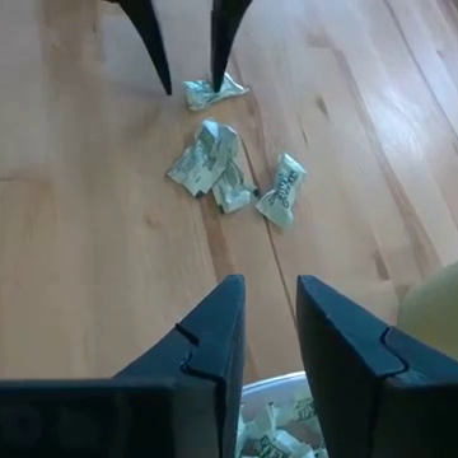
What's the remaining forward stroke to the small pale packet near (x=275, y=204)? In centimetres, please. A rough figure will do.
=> 18cm.
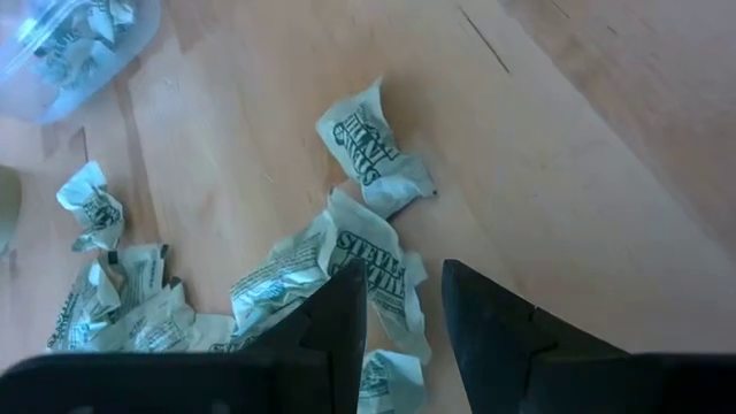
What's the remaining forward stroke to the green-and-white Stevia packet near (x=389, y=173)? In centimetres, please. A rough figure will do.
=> 2cm.
